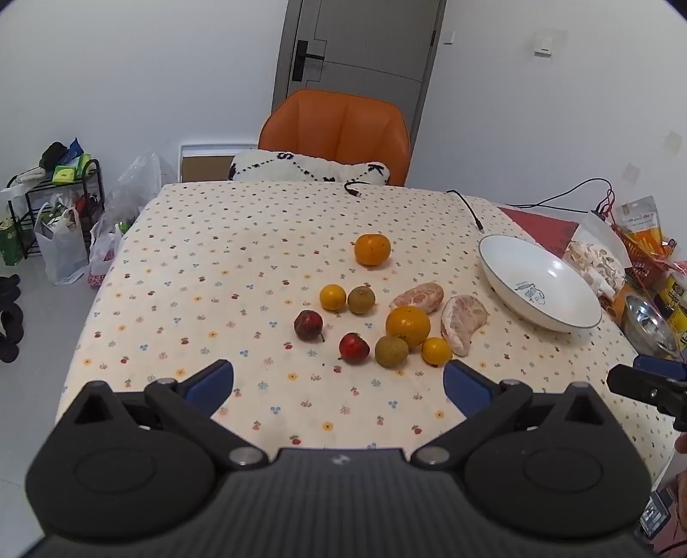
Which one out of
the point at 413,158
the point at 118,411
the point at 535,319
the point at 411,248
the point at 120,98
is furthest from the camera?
the point at 413,158

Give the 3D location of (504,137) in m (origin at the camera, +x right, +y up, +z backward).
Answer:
(0.714, 0.645, -1.143)

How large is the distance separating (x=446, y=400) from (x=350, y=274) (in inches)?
7.01

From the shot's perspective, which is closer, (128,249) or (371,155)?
(128,249)

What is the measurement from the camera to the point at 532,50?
0.856m

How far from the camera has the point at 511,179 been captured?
1.148 meters

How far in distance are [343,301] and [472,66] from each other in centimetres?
159.3

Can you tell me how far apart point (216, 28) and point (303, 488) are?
1817mm

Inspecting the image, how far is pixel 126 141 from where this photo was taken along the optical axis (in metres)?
1.320

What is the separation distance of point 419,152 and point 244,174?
1304 mm

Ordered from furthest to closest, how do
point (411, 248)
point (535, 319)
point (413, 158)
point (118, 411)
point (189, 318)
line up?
1. point (413, 158)
2. point (411, 248)
3. point (535, 319)
4. point (189, 318)
5. point (118, 411)

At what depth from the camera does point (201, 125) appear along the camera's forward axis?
1433mm

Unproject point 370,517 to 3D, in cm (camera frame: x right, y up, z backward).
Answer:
(0.5, -3.8, -4.2)

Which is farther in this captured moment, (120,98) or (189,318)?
(120,98)

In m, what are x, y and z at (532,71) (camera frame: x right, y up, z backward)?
(0.783, 0.875, -0.899)

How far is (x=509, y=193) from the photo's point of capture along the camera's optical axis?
1172mm

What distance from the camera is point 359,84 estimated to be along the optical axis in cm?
152.3

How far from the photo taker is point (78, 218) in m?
1.152

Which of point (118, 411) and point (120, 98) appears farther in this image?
point (120, 98)

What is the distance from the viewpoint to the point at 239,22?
3.716ft

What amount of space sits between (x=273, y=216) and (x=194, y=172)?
133.9 cm

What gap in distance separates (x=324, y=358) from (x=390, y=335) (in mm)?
60

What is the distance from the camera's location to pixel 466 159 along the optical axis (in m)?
1.404
